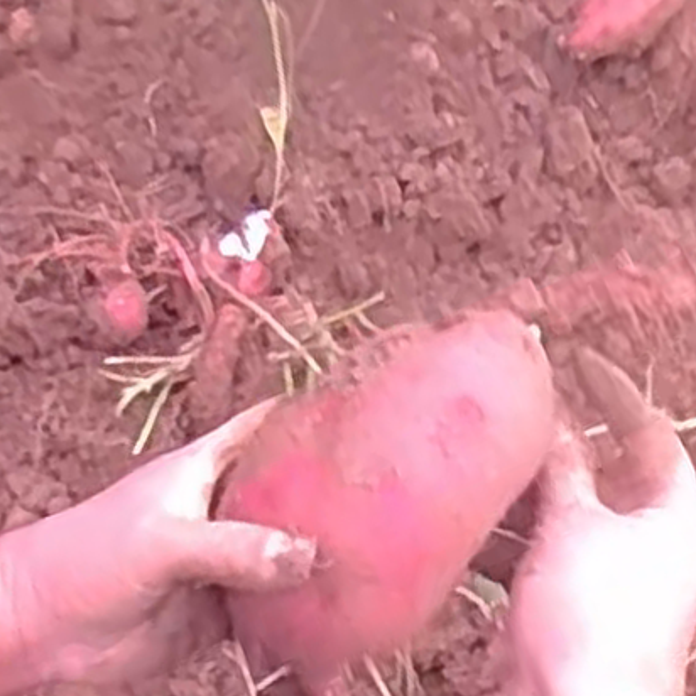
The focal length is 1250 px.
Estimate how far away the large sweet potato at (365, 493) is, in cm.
39.0
